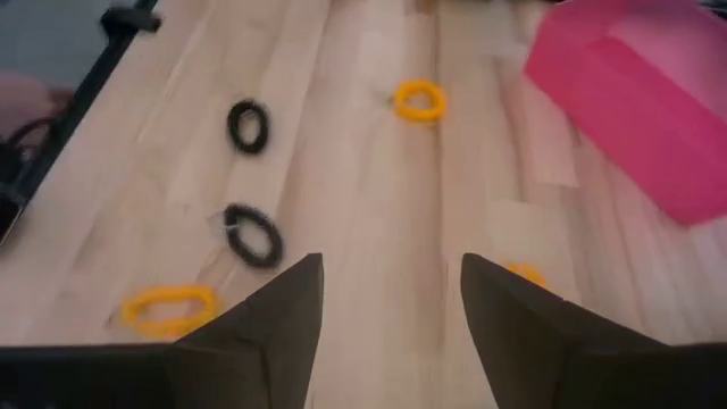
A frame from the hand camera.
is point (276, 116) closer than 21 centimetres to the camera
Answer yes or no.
No

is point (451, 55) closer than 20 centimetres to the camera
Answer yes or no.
No

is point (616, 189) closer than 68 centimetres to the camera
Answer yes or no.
Yes

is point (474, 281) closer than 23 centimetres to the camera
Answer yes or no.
Yes

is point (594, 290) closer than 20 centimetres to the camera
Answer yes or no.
No

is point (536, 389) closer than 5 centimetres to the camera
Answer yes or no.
No

